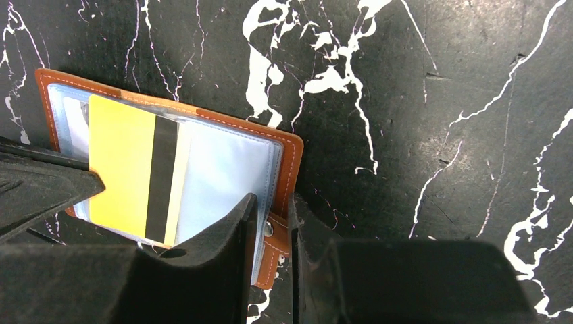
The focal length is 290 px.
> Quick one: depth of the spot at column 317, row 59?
12.4 cm from the camera.
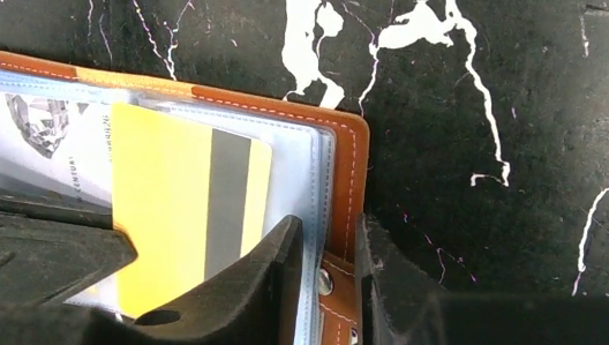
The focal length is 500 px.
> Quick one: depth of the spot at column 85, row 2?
16.5 cm from the camera.
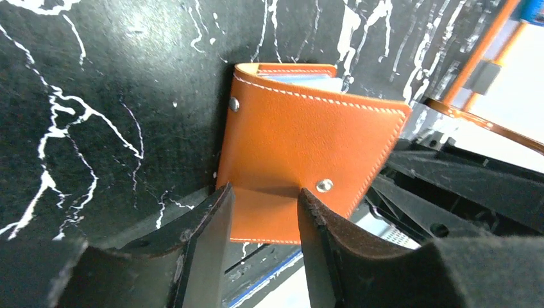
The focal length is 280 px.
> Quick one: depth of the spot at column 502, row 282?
3.1 cm from the camera.
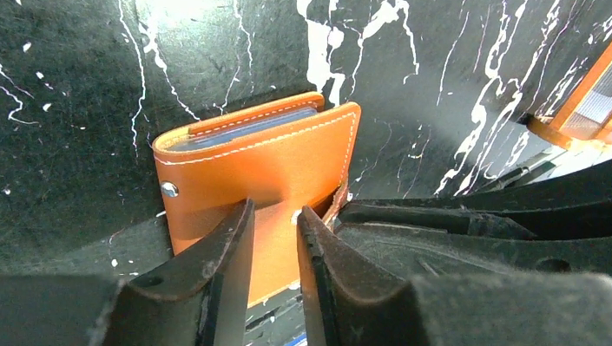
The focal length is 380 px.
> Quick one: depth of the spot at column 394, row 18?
15.7 cm from the camera.
